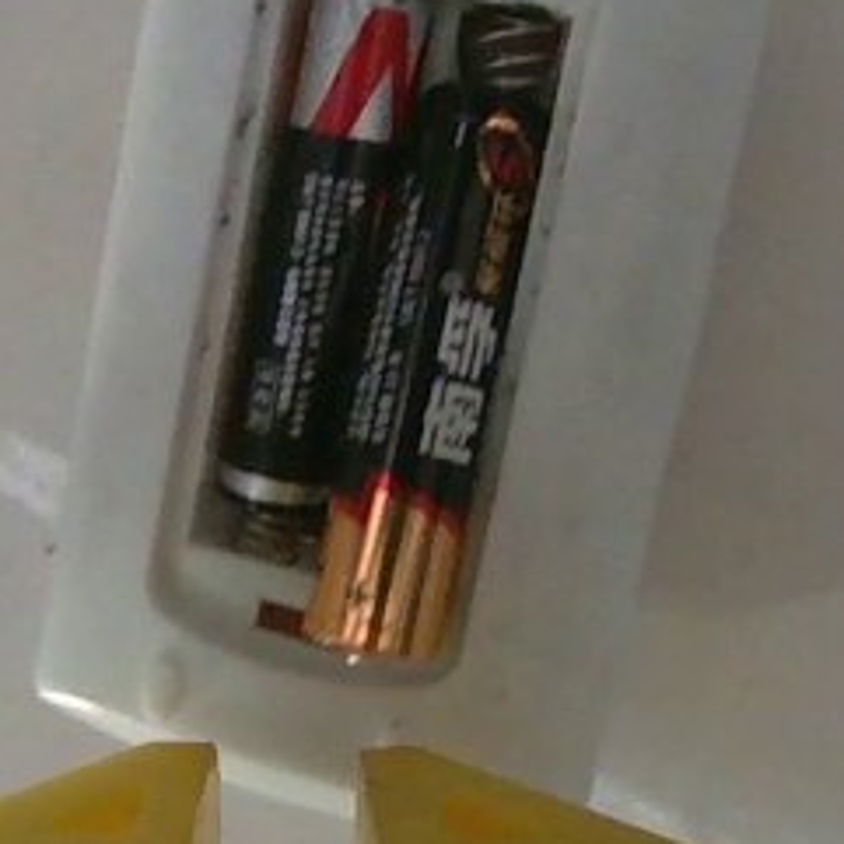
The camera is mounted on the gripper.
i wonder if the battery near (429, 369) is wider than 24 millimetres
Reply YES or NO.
NO
